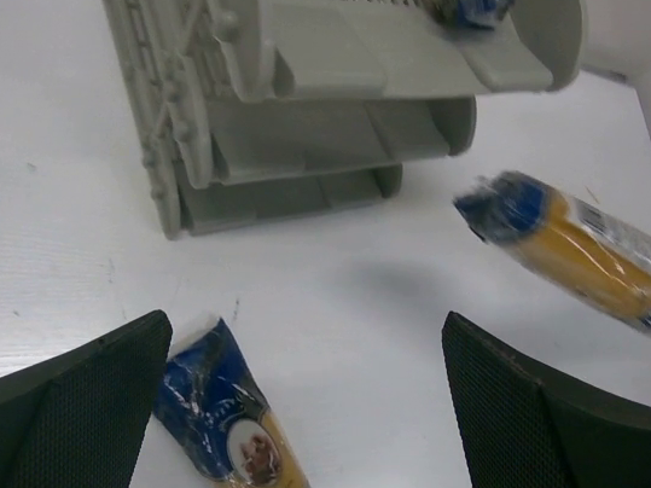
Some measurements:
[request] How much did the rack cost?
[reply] Can't tell from the photo.
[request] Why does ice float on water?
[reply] Ice floats because it is less dense than liquid water.
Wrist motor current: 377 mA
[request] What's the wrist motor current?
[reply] 377 mA.
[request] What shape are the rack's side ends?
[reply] The side ends of the rack's shelves are rounded.
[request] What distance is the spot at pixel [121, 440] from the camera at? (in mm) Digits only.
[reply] 111
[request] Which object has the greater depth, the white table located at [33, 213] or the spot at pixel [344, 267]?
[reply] spot at pixel [344, 267]
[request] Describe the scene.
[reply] A grey tiered rack stands on a white surface, with a blue and yellow packet partly visible on its top shelf. Two more blue and yellow packets are in view, one near the bottom and one at the right. Two dark gripper fingers reach in from the lower corners.
